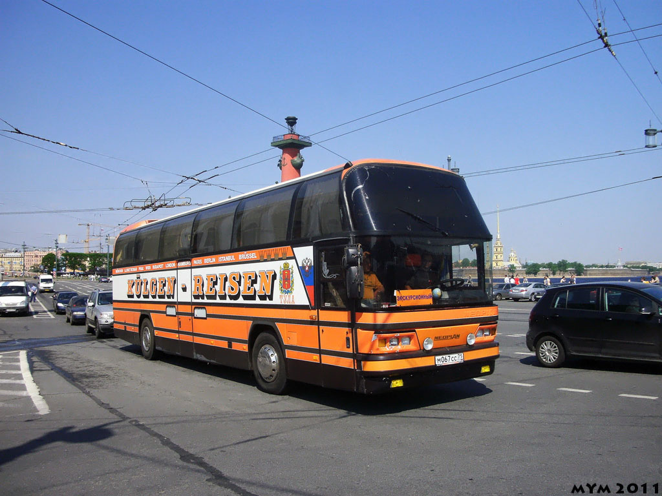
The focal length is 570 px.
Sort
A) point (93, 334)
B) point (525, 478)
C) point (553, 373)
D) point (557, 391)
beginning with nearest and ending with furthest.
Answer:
point (525, 478) → point (557, 391) → point (553, 373) → point (93, 334)

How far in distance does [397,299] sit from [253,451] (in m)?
2.58

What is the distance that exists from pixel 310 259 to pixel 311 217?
0.62 m

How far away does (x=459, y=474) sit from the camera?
5160 millimetres

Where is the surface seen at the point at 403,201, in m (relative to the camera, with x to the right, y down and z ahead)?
(1.00, -0.65, 7.95)

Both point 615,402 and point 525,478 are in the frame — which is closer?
point 525,478

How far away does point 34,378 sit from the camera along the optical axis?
11.6 m

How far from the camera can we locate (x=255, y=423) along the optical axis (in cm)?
747

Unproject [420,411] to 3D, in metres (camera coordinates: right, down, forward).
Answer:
(1.23, 2.26, 7.88)

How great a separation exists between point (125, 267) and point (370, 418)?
1112cm

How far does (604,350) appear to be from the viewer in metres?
10.4

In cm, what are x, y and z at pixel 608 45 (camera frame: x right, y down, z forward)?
(765, -560, 1581)

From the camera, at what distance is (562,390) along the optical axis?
9141mm

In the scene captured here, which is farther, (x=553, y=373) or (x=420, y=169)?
(x=553, y=373)

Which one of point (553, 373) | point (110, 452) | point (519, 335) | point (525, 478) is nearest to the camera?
point (525, 478)

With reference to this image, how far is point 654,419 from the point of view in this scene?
7.07 m

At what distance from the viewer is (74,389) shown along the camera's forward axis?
34.1 ft

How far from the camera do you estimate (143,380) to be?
450 inches

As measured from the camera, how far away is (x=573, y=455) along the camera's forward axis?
5625 millimetres

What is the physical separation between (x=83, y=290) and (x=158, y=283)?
204ft

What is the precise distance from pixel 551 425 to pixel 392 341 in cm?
213

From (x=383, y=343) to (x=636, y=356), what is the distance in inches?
216
